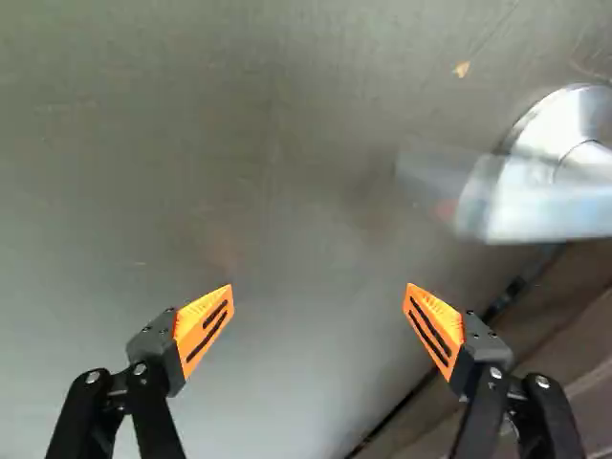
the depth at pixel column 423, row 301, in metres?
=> Looks like 0.153 metres.
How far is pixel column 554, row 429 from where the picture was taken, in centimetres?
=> Approximately 8.0 centimetres.
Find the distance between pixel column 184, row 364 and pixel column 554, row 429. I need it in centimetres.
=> They're about 16.6 centimetres apart.
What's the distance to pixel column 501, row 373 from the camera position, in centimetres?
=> Pixel column 501, row 373 sits about 10.5 centimetres away.
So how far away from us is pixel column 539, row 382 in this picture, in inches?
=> Depth: 3.9 inches.
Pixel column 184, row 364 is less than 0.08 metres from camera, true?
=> no
